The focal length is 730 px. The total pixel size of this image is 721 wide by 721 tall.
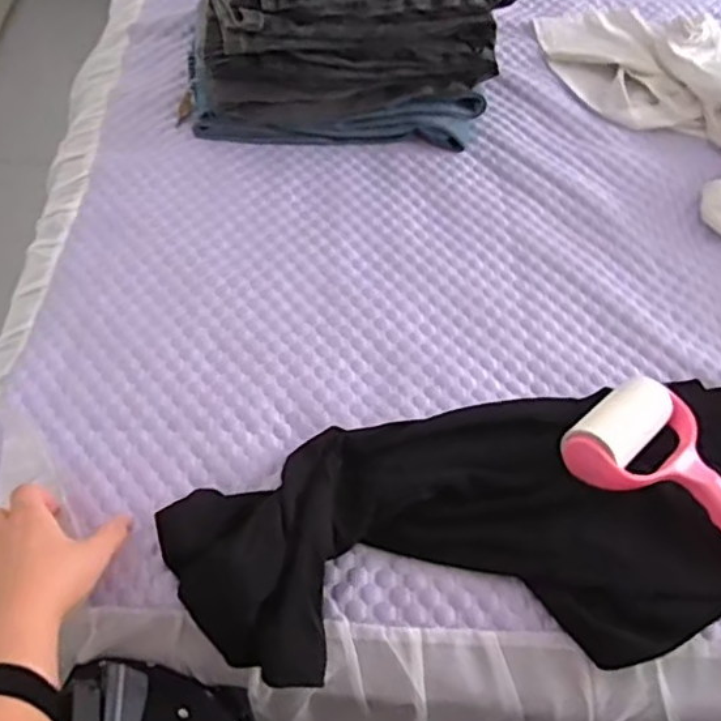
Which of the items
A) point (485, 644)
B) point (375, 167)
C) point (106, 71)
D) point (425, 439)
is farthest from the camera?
point (106, 71)

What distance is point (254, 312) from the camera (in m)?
0.70

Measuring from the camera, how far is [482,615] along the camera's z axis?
0.56 meters

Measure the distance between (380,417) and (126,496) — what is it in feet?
0.74

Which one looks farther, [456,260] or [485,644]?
[456,260]

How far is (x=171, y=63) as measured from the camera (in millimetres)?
923

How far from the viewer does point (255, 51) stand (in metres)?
0.76

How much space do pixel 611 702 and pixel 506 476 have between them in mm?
182

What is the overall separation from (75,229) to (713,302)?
26.56 inches

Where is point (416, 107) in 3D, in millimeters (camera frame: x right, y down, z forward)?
(67, -306, 887)

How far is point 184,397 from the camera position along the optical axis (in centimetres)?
64.0

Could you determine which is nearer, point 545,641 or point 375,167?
point 545,641

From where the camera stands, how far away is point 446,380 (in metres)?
0.68

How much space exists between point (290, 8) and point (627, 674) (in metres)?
0.67

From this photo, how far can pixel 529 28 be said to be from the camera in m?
1.05

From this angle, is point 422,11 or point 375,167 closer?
point 422,11

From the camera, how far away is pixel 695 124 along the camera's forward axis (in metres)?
0.94

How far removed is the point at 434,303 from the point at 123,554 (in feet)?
1.23

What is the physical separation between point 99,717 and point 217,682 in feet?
0.56

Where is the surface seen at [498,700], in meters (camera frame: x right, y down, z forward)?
(0.104, 0.257, 0.557)

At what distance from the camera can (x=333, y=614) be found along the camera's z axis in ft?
1.82

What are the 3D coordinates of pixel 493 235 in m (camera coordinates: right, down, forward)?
(0.145, -0.137, 0.806)

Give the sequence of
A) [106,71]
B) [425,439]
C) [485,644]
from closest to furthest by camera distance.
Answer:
[485,644] → [425,439] → [106,71]
